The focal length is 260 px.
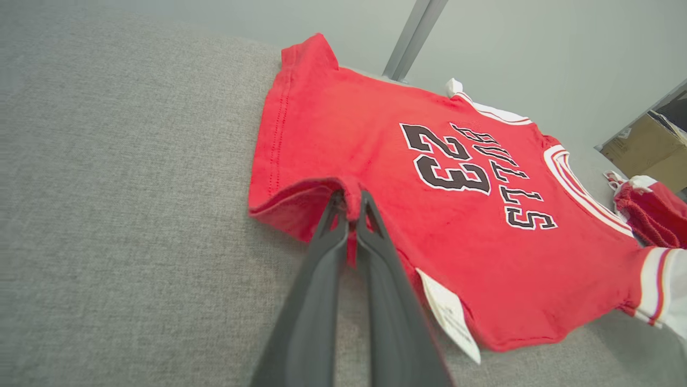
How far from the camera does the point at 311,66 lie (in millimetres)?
247

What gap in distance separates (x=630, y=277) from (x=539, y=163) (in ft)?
0.50

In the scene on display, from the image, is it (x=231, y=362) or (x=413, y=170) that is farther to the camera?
(x=413, y=170)

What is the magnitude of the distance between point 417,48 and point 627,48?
2.002 ft

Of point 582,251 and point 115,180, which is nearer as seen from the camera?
point 115,180

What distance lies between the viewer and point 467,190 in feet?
0.75

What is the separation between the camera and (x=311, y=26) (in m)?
0.54

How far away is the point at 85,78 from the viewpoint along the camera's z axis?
7.08 inches

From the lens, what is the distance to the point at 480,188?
238 mm

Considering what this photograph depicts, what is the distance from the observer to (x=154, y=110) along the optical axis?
0.594 feet

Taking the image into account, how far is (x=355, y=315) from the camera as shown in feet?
0.47

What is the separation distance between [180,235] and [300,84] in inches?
6.02

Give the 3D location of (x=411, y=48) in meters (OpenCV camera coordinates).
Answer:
(0.161, -0.322, 0.614)

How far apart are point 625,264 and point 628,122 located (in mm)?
1031

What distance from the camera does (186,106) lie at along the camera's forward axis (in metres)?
0.19

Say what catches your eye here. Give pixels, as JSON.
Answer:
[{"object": "cardboard box", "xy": [649, 150]}]

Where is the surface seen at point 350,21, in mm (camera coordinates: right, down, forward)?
(15, -345, 547)
